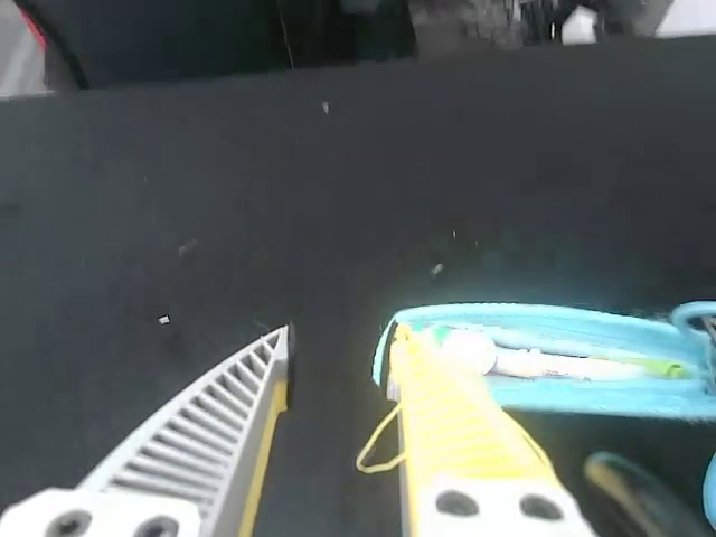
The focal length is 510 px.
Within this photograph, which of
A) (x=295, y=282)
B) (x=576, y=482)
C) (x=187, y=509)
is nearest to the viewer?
(x=187, y=509)

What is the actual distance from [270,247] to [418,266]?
0.427 ft

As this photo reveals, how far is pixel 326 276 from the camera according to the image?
16.72 inches

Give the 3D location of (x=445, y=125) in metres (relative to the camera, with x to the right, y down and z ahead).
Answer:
(0.098, -0.133, 0.498)

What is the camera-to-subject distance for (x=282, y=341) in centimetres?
13.2

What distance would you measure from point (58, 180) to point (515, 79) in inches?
18.55

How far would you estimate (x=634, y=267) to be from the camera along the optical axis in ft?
1.315

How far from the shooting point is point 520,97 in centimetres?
50.5

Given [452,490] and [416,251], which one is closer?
[452,490]

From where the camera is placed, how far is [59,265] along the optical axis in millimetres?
459

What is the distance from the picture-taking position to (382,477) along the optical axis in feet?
1.117

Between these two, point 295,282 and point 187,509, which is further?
point 295,282

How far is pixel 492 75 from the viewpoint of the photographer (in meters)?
0.525

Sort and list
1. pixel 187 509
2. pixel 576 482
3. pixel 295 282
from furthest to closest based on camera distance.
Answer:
pixel 295 282 → pixel 576 482 → pixel 187 509

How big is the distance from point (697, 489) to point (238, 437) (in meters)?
0.345

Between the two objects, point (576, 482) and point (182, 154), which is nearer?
point (576, 482)

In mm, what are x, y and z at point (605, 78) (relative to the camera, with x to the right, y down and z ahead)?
(258, -182, 507)

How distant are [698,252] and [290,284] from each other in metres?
0.326

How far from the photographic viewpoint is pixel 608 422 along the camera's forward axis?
336 millimetres

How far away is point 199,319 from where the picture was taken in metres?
0.416

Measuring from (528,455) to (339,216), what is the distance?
37.7 cm

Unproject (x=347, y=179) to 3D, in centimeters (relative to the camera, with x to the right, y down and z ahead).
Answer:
(0.2, -7.7, 47.6)

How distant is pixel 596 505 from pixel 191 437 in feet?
0.943
